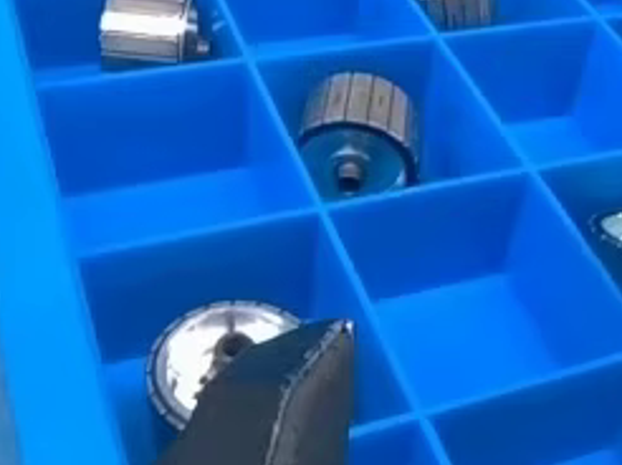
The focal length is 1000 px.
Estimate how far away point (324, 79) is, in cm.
25.8
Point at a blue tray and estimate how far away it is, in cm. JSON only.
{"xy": [142, 195], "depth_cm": 25.6}
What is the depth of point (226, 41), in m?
0.27
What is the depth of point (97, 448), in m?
0.15
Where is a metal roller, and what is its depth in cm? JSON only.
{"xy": [362, 125], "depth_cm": 24.6}
